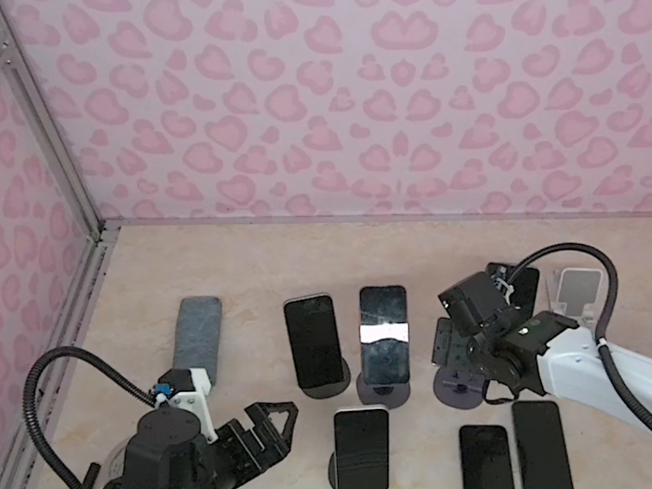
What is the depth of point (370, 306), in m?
0.93
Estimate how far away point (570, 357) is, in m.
0.62
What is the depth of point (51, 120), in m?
1.06
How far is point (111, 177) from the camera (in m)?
1.18
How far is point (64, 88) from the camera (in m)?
1.04
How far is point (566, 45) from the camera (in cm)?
99.9
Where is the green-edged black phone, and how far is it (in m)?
(538, 424), 0.948 m
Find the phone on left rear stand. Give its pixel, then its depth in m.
(312, 325), 0.913 m
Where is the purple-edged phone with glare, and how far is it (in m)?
(384, 331), 0.944 m
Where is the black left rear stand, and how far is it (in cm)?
(328, 390), 100.2 cm
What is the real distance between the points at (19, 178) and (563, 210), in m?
0.97
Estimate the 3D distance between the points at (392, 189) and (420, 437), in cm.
48.4
